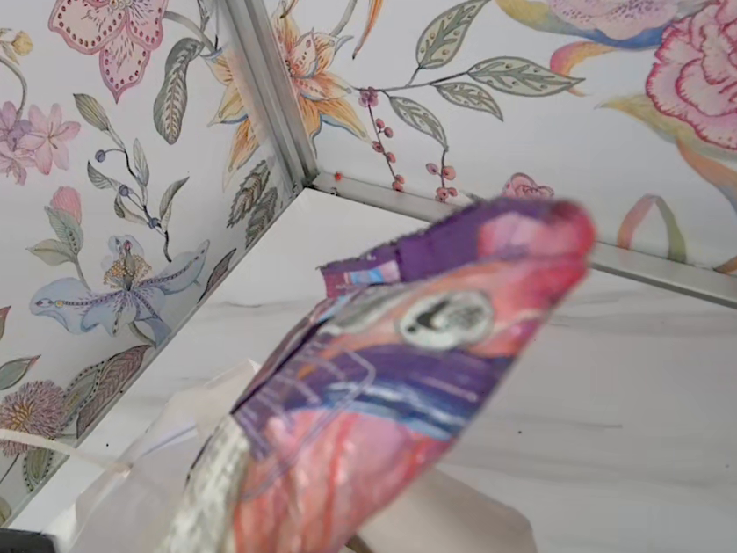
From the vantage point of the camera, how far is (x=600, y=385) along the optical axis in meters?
0.53

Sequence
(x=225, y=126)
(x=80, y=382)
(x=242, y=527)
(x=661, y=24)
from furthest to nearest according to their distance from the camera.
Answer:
(x=225, y=126) → (x=80, y=382) → (x=661, y=24) → (x=242, y=527)

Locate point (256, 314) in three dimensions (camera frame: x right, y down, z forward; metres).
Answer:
(-0.124, 0.038, 0.642)

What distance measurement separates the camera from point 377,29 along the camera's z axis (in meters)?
0.61

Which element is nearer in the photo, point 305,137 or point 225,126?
point 225,126

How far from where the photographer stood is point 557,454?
1.629ft

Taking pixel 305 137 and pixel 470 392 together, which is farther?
pixel 305 137

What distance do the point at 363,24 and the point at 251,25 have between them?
0.427ft

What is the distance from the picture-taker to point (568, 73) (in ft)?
1.80

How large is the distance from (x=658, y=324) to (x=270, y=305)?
0.33 meters

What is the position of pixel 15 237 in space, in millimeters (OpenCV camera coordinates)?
(-342, -38, 511)

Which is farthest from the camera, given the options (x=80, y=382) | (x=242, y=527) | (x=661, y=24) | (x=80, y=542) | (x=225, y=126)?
(x=225, y=126)

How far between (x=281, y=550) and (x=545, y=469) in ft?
1.43

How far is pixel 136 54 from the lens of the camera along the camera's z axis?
570 mm

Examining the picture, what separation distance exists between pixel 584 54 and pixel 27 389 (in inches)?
23.07

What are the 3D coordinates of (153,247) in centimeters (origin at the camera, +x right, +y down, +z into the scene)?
(-25.0, -3.4, 65.8)

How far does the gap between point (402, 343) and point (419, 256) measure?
1.5 centimetres

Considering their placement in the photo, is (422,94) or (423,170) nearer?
(422,94)

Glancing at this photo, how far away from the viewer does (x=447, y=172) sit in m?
0.69

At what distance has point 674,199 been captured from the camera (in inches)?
22.75

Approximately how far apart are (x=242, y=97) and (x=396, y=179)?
202 millimetres

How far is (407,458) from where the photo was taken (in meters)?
0.09

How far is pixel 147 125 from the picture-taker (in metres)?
0.60
